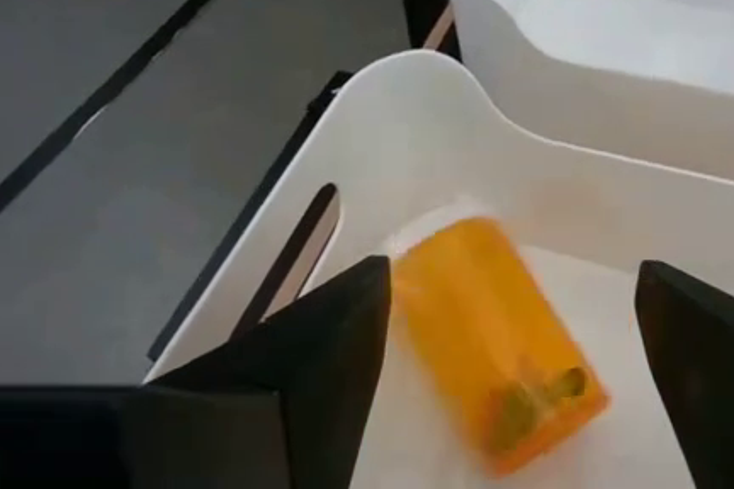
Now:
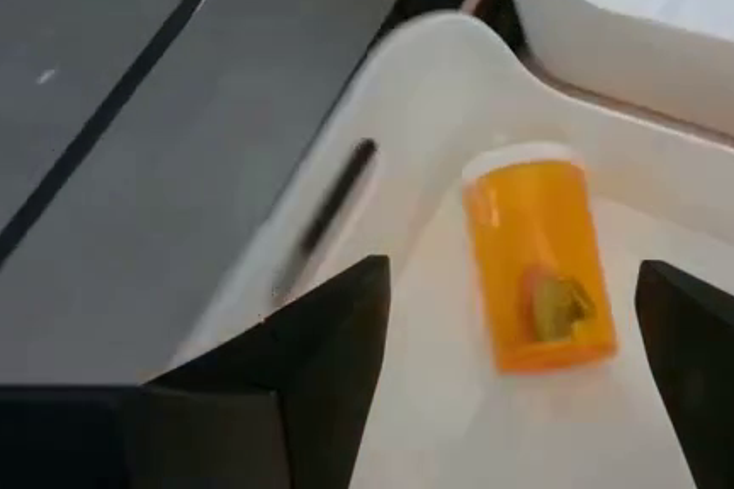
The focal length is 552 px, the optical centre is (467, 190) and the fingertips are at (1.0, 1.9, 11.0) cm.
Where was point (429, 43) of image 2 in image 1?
[396, 76]
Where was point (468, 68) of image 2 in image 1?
[432, 105]
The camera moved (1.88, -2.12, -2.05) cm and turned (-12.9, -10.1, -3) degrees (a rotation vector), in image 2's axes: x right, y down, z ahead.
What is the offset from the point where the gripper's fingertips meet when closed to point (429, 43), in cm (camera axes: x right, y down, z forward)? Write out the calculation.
Match in image 1: (396, 76)
Lens distortion: small
With the camera's turn undone = (396, 76) rotated by (12.9, 10.1, 3) degrees = (502, -63)
Disparity in y = -63 - 43 = -106 px
Pixels from centre = -63 - 190 = -253 px
Depth = (focal length · move down - pixels from centre · move ahead) / disparity = (552 · (-2.12) - (-253) · (-2.05)) / (-106) = (-1170.24 - 518.65) / (-106) = -1688.89 / (-106) = 15.9 cm
Right of the camera = (x - centre x) · depth / focal length = (429 - 467) · 15.9 / 552 = -1.1 cm
Down from the camera = (y - centre y) · depth / focal length = (43 - 190) · 15.9 / 552 = -4.2 cm
From the fingertips = (right, down, depth) - fingertips = (-1.1, -4.2, 15.9) - (1.0, 1.9, 11.0) = (-2.1, -6.1, 4.9) cm
Between the fingers? no
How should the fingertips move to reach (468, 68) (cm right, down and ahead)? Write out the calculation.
Match in image 1: (432, 105)
Lens distortion: small
With the camera's turn undone = (432, 105) rotated by (12.9, 10.1, 3) degrees = (539, -29)
Disparity in y = -29 - 68 = -97 px
Pixels from centre = -29 - 190 = -219 px
Depth = (focal length · move down - pixels from centre · move ahead) / disparity = (552 · (-2.12) - (-219) · (-2.05)) / (-97) = (-1170.24 - 448.95) / (-97) = -1619.19 / (-97) = 16.7 cm
Right of the camera = (x - centre x) · depth / focal length = (468 - 467) · 16.7 / 552 = 0.0 cm
Down from the camera = (y - centre y) · depth / focal length = (68 - 190) · 16.7 / 552 = -3.7 cm
From the fingertips = (right, down, depth) - fingertips = (0.0, -3.7, 16.7) - (1.0, 1.9, 11.0) = (-1.0, -5.6, 5.7) cm
Between the fingers? no
